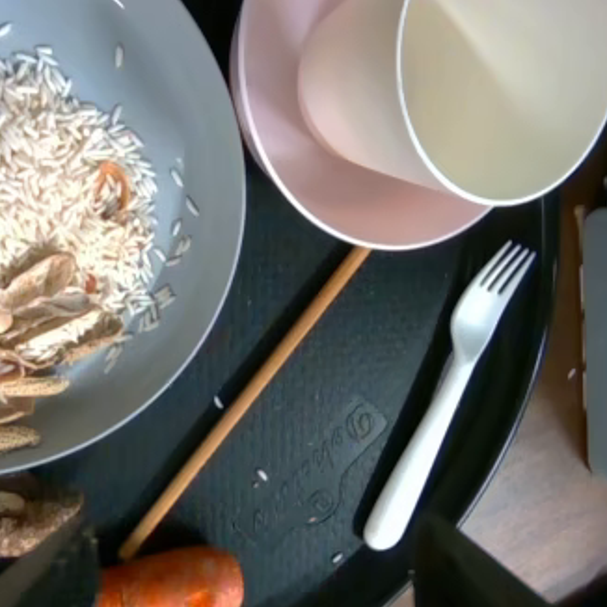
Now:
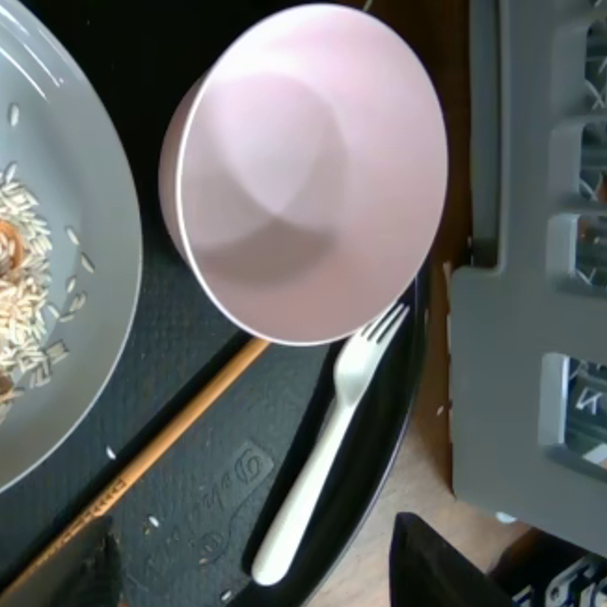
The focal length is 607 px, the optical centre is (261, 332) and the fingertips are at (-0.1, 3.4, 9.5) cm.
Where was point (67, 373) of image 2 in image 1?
[174, 317]
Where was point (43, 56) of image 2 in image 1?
out of view
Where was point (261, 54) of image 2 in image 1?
out of view
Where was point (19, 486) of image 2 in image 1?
[128, 429]
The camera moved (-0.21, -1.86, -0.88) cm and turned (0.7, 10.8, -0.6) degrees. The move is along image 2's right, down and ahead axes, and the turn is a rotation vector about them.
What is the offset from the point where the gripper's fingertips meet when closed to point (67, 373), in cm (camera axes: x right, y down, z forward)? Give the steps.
Match in image 1: (174, 317)
Lens distortion: small
Corrected for the turn = (174, 317) rotated by (-0.7, -10.8, 0.6) degrees = (53, 322)
Shift in y = 322 − 373 = -51 px
Pixels from centre = 322 − 332 = -10 px
Depth = (focal length × move down − pixels from centre × move ahead) / shift = (607 × (-1.86) − (-10) × (-0.88)) / (-51) = (-1129.02 − 8.8) / (-51) = -1137.82 / (-51) = 22.3 cm
Right of the camera = (x − centre x) × depth / focal length = (67 − 261) × 22.3 / 607 = -7.1 cm
Down from the camera = (y − centre y) × depth / focal length = (373 − 332) × 22.3 / 607 = 1.5 cm
Offset = (right, down, depth) − fingertips = (-7.1, 1.5, 22.3) − (-0.1, 3.4, 9.5) = (-7.0, -1.9, 12.8) cm
If I closed now, would that point be between the fingertips? no
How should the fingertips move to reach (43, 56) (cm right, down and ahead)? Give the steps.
Match in image 1: out of view, so can't triangulate
Estimated depth ≈ 19.1 cm
Right of the camera = (x − centre x) × depth / focal length = (43 − 261) × 19.1 / 607 = -6.9 cm
Down from the camera = (y − centre y) × depth / focal length = (56 − 332) × 19.1 / 607 = -8.7 cm
Offset = (right, down, depth) − fingertips = (-6.9, -8.7, 19.1) − (-0.1, 3.4, 9.5) = (-6.8, -12.1, 9.6) cm
If I closed now, would that point be between the fingertips? no
